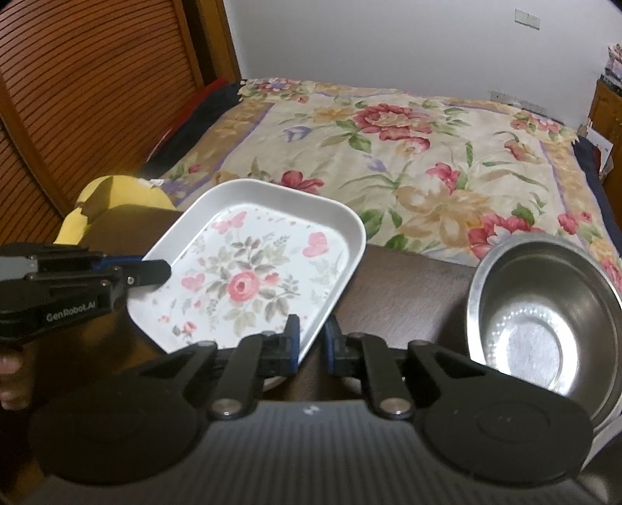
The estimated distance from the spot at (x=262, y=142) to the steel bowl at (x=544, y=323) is 81.2 cm.
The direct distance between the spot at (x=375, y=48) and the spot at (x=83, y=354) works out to 193.0 cm.
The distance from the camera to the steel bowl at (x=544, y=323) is 14.3 cm.
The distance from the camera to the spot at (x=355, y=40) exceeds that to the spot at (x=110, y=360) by 123.9 cm.
